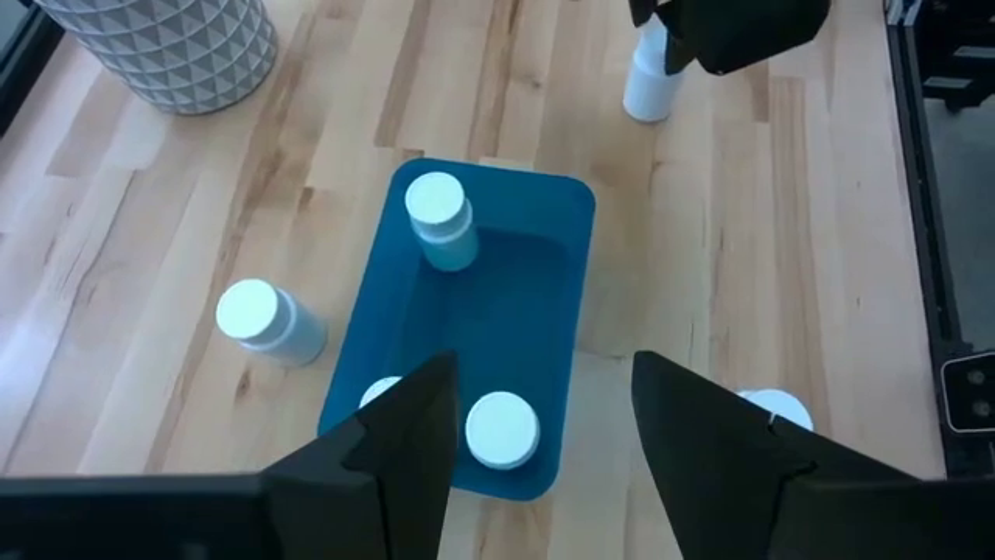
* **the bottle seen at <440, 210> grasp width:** 0.035 metres.
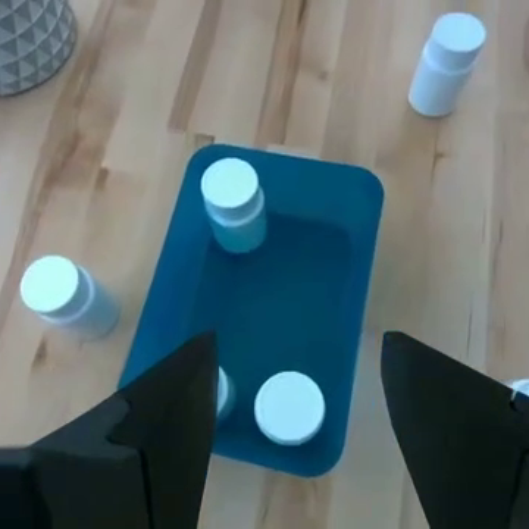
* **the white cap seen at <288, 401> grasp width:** 0.036 metres.
